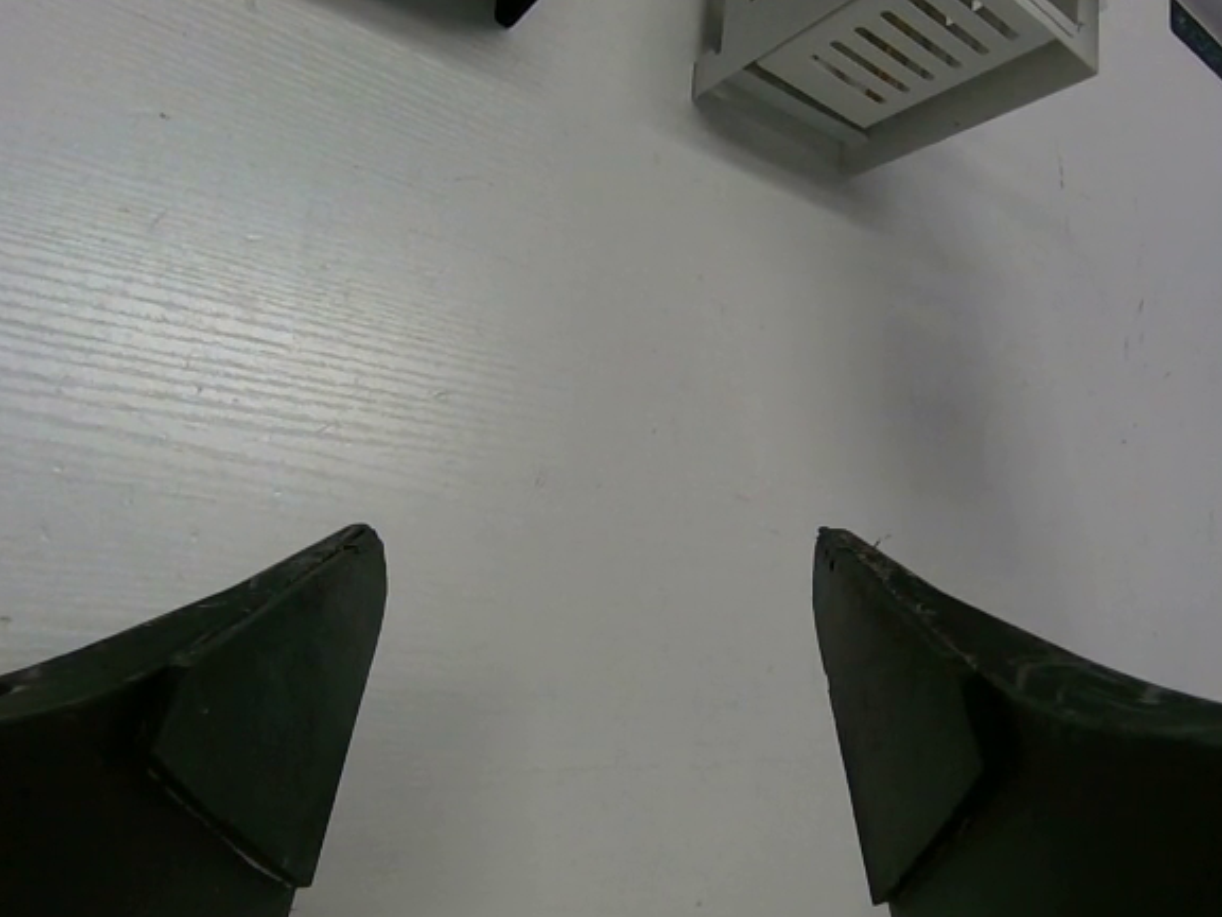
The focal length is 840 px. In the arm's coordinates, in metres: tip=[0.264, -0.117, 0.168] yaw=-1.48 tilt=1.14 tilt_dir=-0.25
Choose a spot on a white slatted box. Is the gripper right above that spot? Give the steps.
White slatted box: at (892, 41)
Going straight down, the gripper lands at: (331, 556)
Gap right in the image ≈ 0.183 m
Gap up in the image ≈ 0.208 m
Image right, in the arm's axes = (cos(yaw), sin(yaw)) = (cos(-1.48), sin(-1.48)) = (0.091, -0.996)
Image up, in the arm's axes = (-sin(yaw), cos(yaw)) = (0.996, 0.091)
Move = gap right × image right + gap up × image up = 0.183 × (0.091, -0.996) + 0.208 × (0.996, 0.091) = (0.224, -0.163) m
New position = tip + move = (0.264, -0.117) + (0.224, -0.163) = (0.488, -0.280) m
Length of the move = √(0.224² + (-0.163)²) = 0.277 m
Lined up (within 0.02 m)? 0.277 ≥ 0.02, so no
